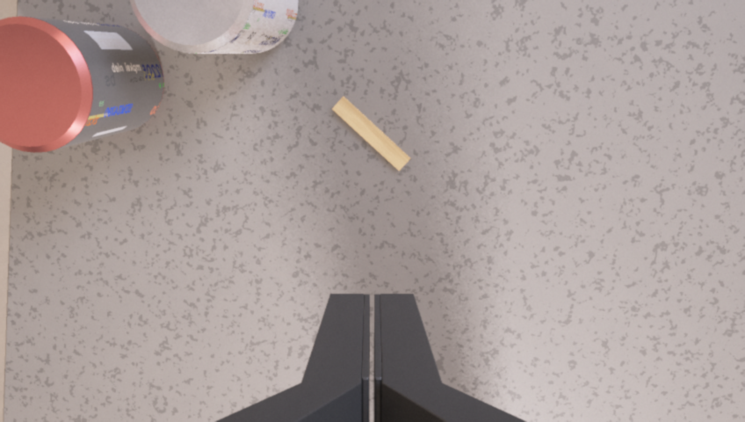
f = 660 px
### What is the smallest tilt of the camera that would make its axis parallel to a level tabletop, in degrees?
Approx. 76 deg.

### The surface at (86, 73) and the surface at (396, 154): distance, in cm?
Approx. 20 centimetres.

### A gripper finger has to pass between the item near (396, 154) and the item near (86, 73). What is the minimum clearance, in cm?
Approx. 12 centimetres.

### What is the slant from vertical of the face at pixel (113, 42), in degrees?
Approx. 0 deg.

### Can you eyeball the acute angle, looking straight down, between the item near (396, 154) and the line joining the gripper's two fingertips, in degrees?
Approx. 42 deg.

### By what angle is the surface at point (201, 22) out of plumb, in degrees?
Approx. 90 deg.

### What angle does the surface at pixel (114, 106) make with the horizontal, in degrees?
Approx. 90 deg.

